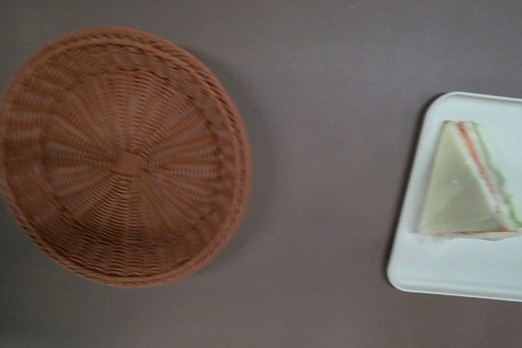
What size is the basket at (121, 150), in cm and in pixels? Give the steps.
Real size ~ 28.9 cm
Edge pixels: (27, 62), (218, 253)
Size in the image = sqrt((218 - 27)**2 + (253 - 62)**2) = 270 px
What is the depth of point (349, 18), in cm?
42.9
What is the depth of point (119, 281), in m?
0.467
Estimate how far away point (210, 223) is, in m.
0.471
